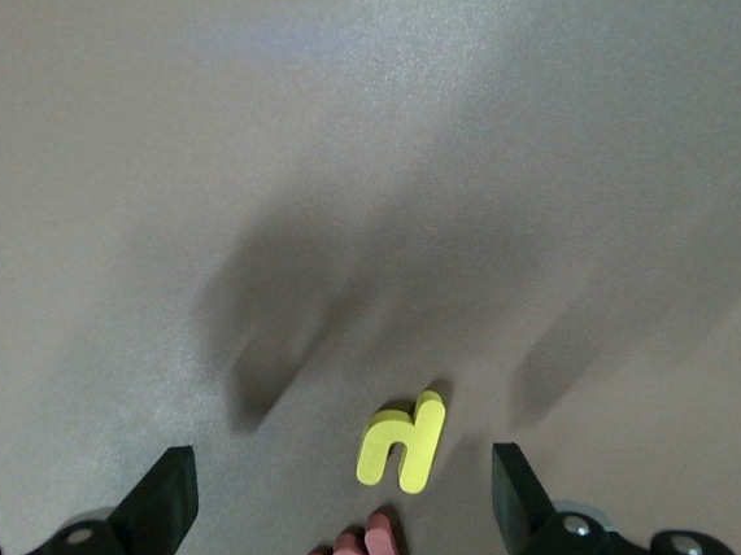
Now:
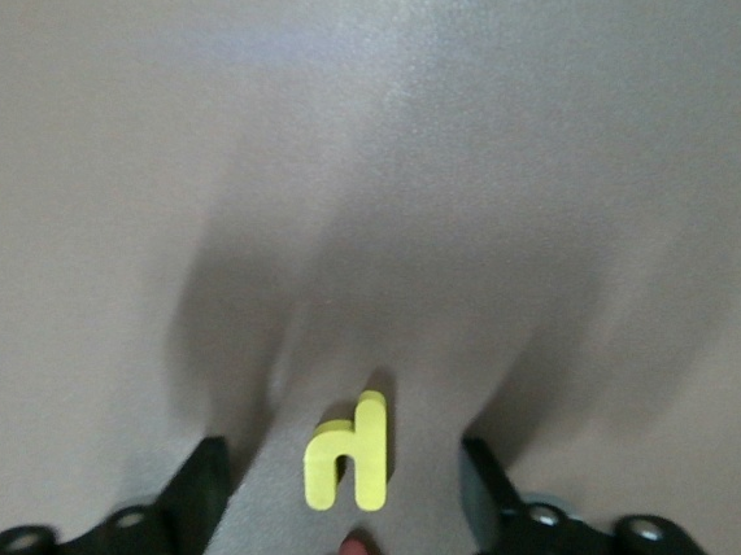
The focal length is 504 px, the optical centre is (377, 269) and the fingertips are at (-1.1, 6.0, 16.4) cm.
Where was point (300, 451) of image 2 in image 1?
[358, 431]
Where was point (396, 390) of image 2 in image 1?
[453, 394]
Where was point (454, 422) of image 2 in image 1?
[501, 424]
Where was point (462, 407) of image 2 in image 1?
[510, 411]
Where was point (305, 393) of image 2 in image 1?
[370, 381]
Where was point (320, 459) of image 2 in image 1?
[378, 442]
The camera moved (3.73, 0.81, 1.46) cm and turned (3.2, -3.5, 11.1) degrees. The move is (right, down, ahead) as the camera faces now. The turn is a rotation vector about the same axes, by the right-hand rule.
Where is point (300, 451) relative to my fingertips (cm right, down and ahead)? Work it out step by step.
In image 1: (358, 431)
Lens distortion: small
With the camera's turn undone = (358, 431) rotated by (-3.2, 3.5, -11.1) degrees = (424, 460)
Disparity in x = 424 - 300 = 124 px
Pixels from centre = 424 - 377 = 47 px
Depth = (focal length * move right - pixels from centre * move ahead) / disparity = (504 * 3.73 - 47 * 1.46) / 124 = (1879.92 - 68.62) / 124 = 1811.3 / 124 = 14.6 cm
Right of the camera = (x - centre x) * depth / focal length = (300 - 377) * 14.6 / 504 = -2.2 cm
Down from the camera = (y - centre y) * depth / focal length = (451 - 269) * 14.6 / 504 = 5.3 cm
Offset = (right, down, depth) - fingertips = (-2.2, 5.3, 14.6) - (-1.1, 6.0, 16.4) = (-1.1, -0.7, -1.8) cm
If I closed now, would that point be between the fingertips? yes
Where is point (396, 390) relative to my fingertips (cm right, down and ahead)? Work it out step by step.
In image 1: (453, 394)
Lens distortion: small
With the camera's turn undone = (453, 394) rotated by (-3.2, 3.5, -11.1) degrees = (512, 405)
Disparity in x = 512 - 396 = 116 px
Pixels from centre = 512 - 377 = 135 px
Depth = (focal length * move right - pixels from centre * move ahead) / disparity = (504 * 3.73 - 135 * 1.46) / 116 = (1879.92 - 197.1) / 116 = 1682.82 / 116 = 14.5 cm
Right of the camera = (x - centre x) * depth / focal length = (396 - 377) * 14.5 / 504 = 0.5 cm
Down from the camera = (y - centre y) * depth / focal length = (390 - 269) * 14.5 / 504 = 3.5 cm
Offset = (right, down, depth) - fingertips = (0.5, 3.5, 14.5) - (-1.1, 6.0, 16.4) = (1.6, -2.5, -1.9) cm
If I closed now, would that point be between the fingertips? no
